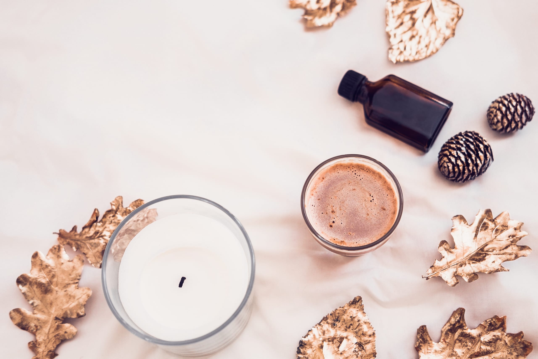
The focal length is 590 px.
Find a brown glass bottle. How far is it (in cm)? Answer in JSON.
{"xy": [398, 107], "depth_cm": 46.7}
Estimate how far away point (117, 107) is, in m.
0.492
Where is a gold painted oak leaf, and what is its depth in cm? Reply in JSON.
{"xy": [478, 247], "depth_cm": 44.1}
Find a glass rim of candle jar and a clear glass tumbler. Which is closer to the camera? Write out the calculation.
Glass rim of candle jar: at (149, 336), depth ≈ 37.7 cm
Clear glass tumbler: at (359, 161), depth ≈ 45.1 cm
Comparison: 37.7 < 45.1
Closer: glass rim of candle jar
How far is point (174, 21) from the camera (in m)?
0.501
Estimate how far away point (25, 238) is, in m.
0.466
